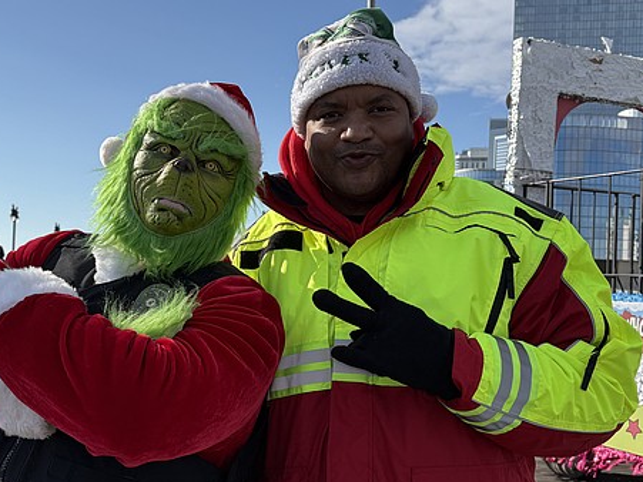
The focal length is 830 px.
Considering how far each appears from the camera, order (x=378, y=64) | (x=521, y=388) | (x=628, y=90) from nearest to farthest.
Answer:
(x=521, y=388) → (x=378, y=64) → (x=628, y=90)

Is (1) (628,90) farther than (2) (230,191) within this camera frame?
Yes

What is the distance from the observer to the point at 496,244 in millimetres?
1620

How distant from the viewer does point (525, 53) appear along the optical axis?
9181mm

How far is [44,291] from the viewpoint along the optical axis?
127cm

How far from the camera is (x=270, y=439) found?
5.26ft

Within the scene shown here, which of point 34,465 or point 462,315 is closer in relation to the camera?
point 34,465

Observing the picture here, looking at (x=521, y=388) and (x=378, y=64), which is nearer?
(x=521, y=388)

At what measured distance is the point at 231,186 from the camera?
1.59 m

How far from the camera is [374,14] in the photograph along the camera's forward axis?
1852 mm

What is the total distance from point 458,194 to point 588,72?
27.8ft

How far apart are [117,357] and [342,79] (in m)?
0.80

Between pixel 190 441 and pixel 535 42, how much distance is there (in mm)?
8739

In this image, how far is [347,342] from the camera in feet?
5.13

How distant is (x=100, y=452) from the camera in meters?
1.21

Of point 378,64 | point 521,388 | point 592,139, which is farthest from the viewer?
point 592,139

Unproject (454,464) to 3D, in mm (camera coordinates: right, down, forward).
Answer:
(243, 410, 1515)

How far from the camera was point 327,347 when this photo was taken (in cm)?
158

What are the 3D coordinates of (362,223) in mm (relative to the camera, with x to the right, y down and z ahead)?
(84, -36, 1711)

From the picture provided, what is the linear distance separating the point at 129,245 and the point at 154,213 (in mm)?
91

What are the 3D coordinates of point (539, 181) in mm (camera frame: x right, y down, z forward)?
(2242, -604, 8702)

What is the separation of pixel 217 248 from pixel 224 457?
15.2 inches

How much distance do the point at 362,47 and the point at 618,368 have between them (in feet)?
2.66
